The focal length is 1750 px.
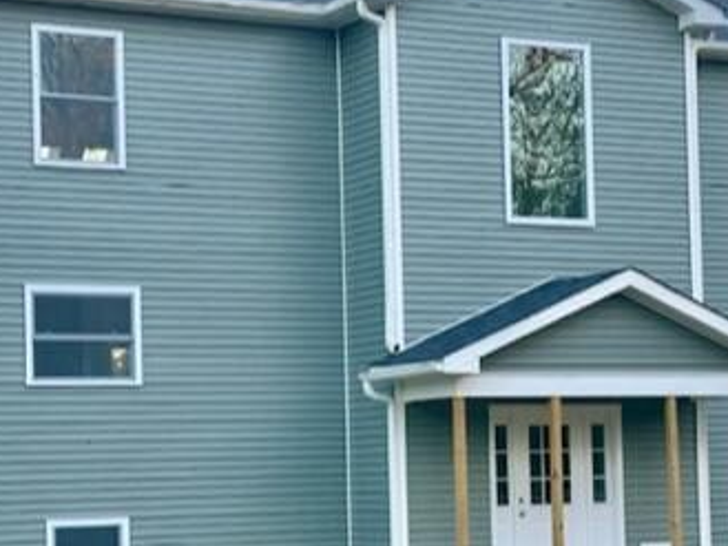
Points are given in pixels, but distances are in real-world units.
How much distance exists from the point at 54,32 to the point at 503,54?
4.31m

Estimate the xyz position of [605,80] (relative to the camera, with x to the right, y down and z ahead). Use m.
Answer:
(2.40, -1.91, 17.49)

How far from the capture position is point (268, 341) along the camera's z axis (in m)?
16.9

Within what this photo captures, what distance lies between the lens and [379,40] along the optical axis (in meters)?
16.7

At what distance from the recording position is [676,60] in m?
17.9

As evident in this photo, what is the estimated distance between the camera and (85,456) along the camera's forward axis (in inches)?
626

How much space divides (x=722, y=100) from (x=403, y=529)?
20.6 ft

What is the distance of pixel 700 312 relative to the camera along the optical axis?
54.0 ft

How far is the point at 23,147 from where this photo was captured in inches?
630

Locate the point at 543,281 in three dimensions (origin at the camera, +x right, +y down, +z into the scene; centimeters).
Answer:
(174, 9, 1701)

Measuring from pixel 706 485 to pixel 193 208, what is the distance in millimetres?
5837

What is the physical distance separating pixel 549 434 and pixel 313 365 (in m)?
2.39

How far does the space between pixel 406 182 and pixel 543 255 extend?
165cm

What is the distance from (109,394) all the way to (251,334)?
155 centimetres

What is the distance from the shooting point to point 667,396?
16.4 meters

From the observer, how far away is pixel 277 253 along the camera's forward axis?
669 inches

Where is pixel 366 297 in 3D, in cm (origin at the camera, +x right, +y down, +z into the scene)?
(2, 24, 1690)

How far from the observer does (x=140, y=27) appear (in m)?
16.6
